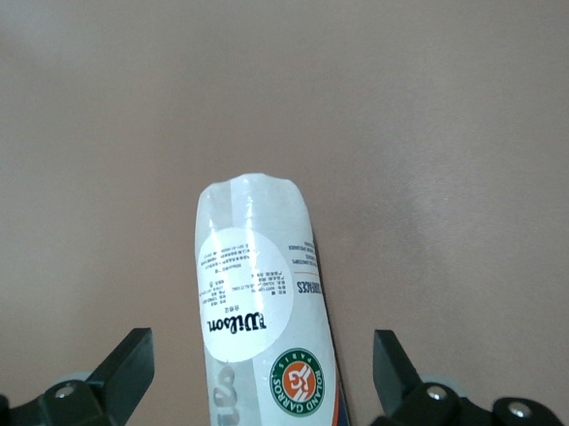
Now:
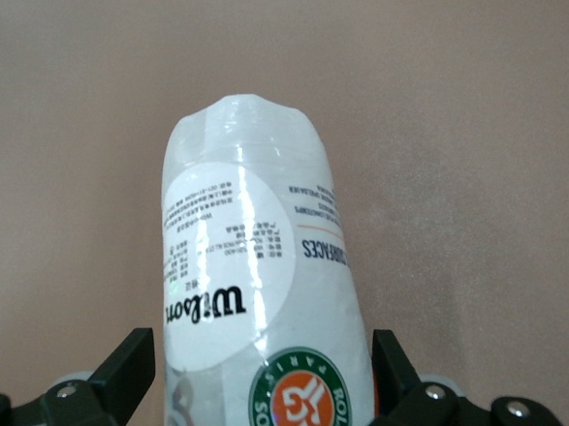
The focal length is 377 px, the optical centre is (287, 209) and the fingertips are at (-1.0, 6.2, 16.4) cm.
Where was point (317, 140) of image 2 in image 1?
[303, 206]
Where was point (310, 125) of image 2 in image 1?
[299, 193]
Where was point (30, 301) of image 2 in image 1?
[94, 291]
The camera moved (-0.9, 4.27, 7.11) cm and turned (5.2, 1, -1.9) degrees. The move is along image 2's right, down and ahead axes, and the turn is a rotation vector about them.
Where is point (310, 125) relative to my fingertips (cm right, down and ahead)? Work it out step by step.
Same point in image 1: (299, 193)
Lens distortion: small
Corrected for the turn = (299, 193) rotated by (-5.2, -1, 1.9) degrees = (292, 228)
Shift in y = 228 - 125 = 103 px
Pixels from centre = 228 - 209 = 19 px
Depth = (focal length · move down - pixels from centre · move ahead) / shift = (377 · 4.27 - 19 · 7.11) / 103 = (1609.79 - 135.09) / 103 = 1474.7 / 103 = 14.3 cm
Right of the camera = (x - centre x) · depth / focal length = (310 - 287) · 14.3 / 377 = 0.9 cm
Down from the camera = (y - centre y) · depth / focal length = (125 - 209) · 14.3 / 377 = -3.2 cm
From the fingertips = (right, down, depth) - fingertips = (0.9, -3.2, 14.3) - (-1.0, 6.2, 16.4) = (1.9, -9.4, -2.1) cm
Between the fingers? no
